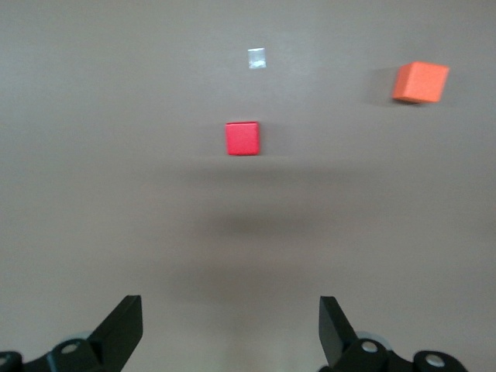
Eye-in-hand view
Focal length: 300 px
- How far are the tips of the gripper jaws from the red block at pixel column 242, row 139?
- About 33.2 cm.
